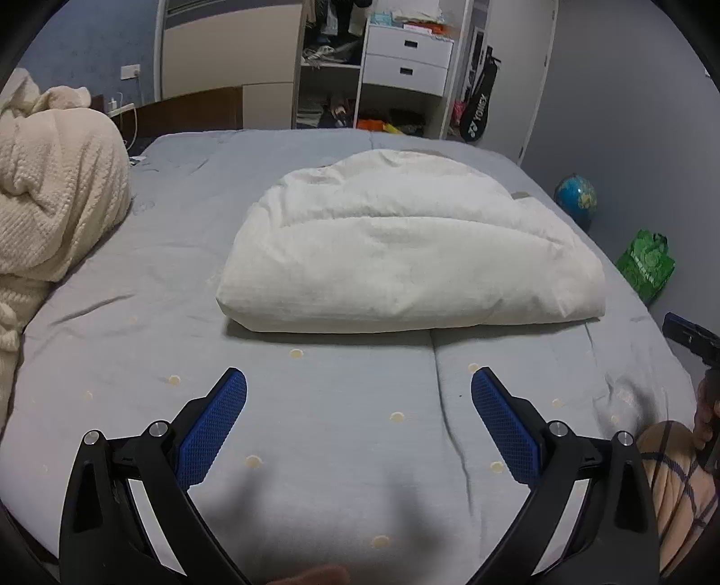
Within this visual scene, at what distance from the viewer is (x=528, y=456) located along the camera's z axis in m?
0.060

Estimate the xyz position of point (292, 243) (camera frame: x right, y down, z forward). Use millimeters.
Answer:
(-65, -49, 265)

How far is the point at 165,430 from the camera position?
6.1 centimetres

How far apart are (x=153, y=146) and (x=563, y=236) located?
4.579 ft

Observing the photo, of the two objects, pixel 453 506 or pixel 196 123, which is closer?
pixel 453 506

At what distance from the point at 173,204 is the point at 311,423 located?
1.974 ft

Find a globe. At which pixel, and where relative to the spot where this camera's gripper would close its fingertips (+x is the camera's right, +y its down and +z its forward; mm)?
[576, 198], offset (1253, -581, 1040)

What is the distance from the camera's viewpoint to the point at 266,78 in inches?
45.46

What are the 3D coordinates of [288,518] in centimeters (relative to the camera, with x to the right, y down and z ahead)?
(-5.0, 16.0, 14.5)

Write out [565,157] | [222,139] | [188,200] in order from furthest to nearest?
[565,157] → [222,139] → [188,200]

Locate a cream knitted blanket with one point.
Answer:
(50,194)

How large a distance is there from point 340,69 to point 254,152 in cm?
106.9

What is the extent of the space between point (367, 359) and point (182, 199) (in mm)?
586

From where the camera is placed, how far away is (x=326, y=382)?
228mm

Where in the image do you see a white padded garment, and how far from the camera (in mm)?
(405, 252), 269 mm

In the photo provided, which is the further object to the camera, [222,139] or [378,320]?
[222,139]

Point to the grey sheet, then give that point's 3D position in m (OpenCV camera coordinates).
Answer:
[342, 450], at (-0.013, 0.118, 0.185)

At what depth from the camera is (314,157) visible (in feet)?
2.386

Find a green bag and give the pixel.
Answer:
(648,266)

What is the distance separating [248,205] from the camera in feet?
1.703

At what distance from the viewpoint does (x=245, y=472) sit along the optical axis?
162mm

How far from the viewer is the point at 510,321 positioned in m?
0.282
